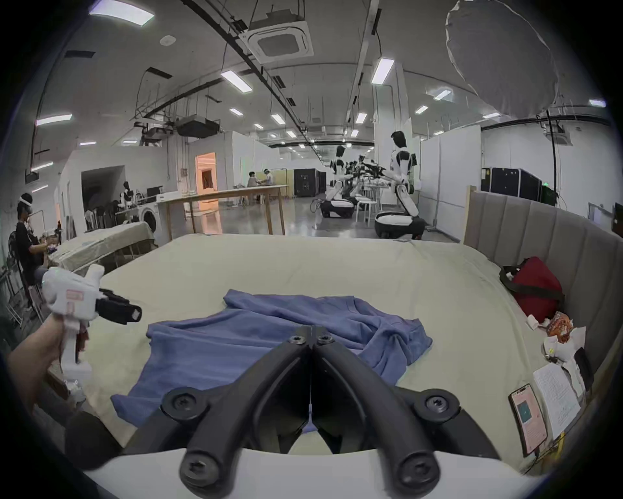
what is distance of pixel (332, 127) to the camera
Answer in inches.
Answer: 289.5 inches or so.
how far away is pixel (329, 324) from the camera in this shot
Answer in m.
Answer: It's about 0.365 meters away.
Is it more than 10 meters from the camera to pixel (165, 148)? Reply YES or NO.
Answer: NO
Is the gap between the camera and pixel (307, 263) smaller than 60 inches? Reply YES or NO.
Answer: YES
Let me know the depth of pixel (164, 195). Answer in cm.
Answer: Around 205.9 centimeters.
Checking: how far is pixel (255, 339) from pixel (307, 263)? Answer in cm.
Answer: The distance is about 42.4 centimeters.
